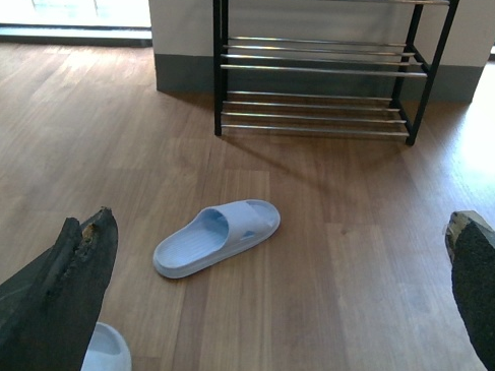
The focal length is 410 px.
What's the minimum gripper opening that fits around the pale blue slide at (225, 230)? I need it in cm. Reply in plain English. 10.0 centimeters wide.
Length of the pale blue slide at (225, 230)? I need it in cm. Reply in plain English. It comes to about 24.3 centimeters.
